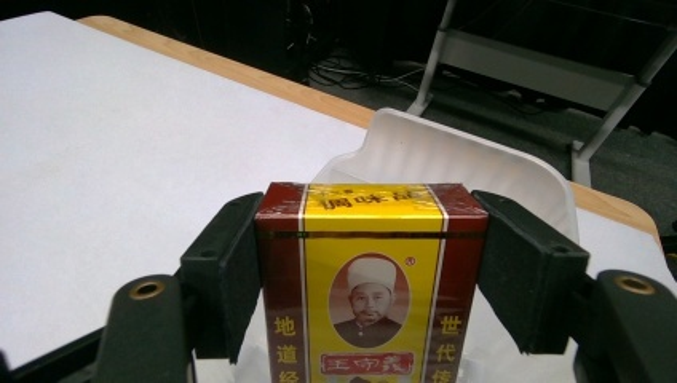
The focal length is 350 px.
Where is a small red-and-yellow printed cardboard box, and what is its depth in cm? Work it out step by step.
Position in the image: (369, 248)
Opposite edges: (264, 283), (475, 283)
Span in the image = 475 − 264 = 211 px
Physical span ≈ 5.4 cm
Depth = focal length × physical span ÷ span in the image = 350 × 5.4 ÷ 211 = 9.0 cm
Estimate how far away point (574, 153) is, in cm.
160.2
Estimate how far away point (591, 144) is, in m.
1.516
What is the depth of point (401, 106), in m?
1.790
